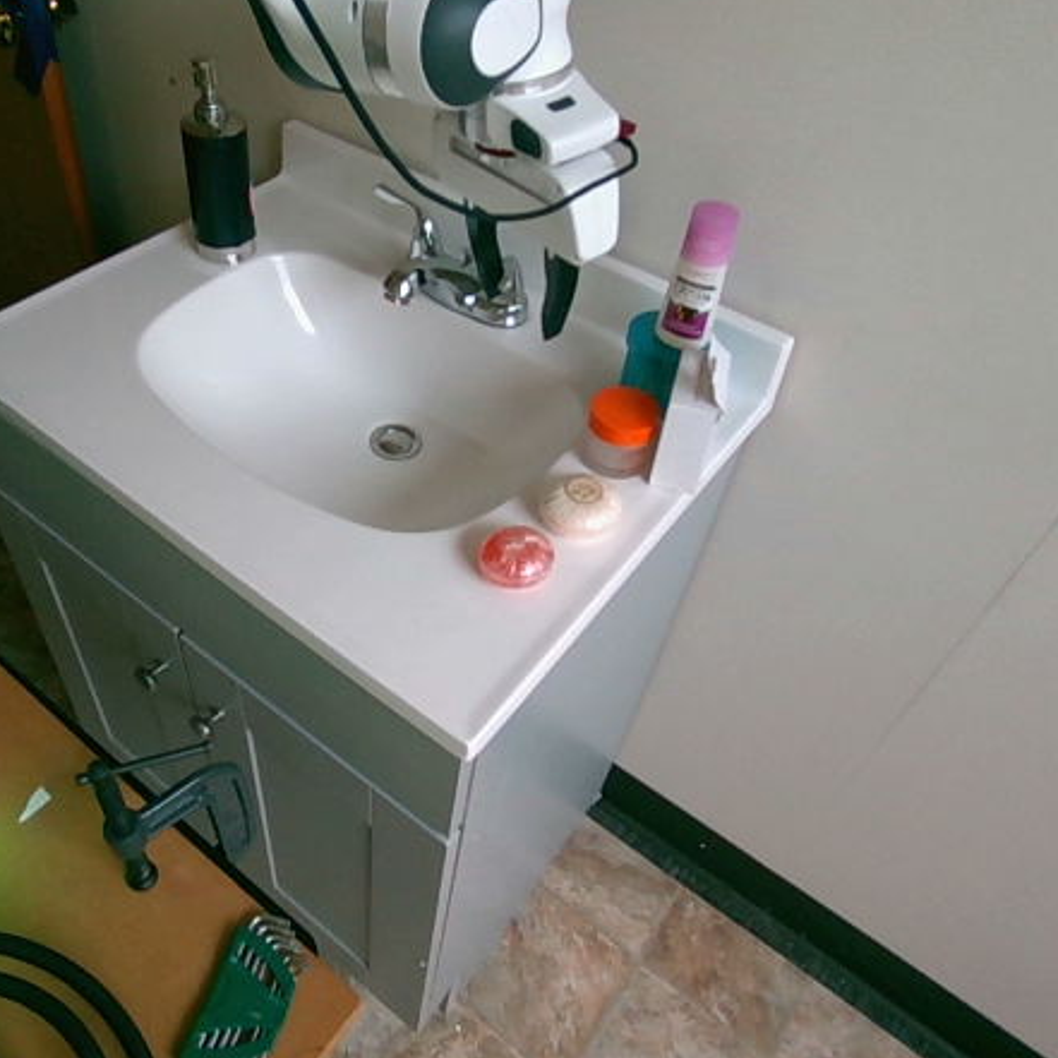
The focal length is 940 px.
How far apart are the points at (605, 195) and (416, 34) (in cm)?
18.5
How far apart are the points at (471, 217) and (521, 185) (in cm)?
10.1
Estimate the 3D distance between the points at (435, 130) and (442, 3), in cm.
23.7
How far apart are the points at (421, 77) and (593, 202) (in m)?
0.16
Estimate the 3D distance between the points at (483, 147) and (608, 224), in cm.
11.2
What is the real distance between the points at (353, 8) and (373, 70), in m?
0.04
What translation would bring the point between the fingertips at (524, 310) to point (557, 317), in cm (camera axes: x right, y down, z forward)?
2.2, 1.5, -4.7
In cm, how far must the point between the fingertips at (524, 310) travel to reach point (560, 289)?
7.5
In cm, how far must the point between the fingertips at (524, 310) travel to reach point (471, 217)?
9.2
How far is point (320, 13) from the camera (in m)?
0.58
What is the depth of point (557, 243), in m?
0.70
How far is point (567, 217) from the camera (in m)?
0.68
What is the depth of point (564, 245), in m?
0.70
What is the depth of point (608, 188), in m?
0.66
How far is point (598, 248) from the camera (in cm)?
68.4
